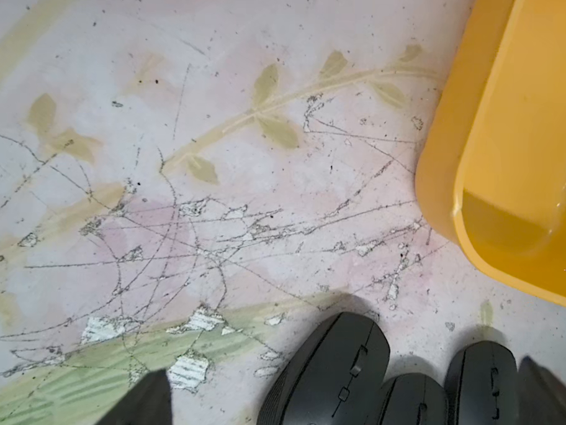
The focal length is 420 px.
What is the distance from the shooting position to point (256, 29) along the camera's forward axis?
242mm

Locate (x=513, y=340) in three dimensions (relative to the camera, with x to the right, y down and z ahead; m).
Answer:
(0.187, 0.096, 0.325)

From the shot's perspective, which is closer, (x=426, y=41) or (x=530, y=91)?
(x=426, y=41)

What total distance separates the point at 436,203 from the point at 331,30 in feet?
0.39

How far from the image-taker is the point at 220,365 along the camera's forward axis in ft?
0.89

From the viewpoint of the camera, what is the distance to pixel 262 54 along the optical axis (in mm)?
245

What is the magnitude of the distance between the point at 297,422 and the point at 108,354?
111mm

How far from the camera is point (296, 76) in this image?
0.25 m

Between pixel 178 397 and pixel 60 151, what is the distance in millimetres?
145

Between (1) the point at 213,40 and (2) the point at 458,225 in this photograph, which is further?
(1) the point at 213,40

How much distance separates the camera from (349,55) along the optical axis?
256 millimetres

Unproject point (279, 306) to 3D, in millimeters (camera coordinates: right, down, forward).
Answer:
(0, 54, 275)

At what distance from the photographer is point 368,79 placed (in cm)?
26.2

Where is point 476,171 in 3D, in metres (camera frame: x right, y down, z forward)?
(0.142, -0.028, 0.288)

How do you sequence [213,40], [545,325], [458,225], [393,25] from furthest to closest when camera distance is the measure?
1. [545,325]
2. [393,25]
3. [213,40]
4. [458,225]

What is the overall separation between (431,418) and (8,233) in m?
0.27

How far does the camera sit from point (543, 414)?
0.261 ft

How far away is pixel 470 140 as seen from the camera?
21.1 cm

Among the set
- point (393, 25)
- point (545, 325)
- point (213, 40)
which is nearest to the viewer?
point (213, 40)

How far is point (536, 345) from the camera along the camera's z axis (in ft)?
1.09

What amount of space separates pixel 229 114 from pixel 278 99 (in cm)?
3.0

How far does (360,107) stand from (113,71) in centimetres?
14.3

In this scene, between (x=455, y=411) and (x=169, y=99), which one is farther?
(x=455, y=411)
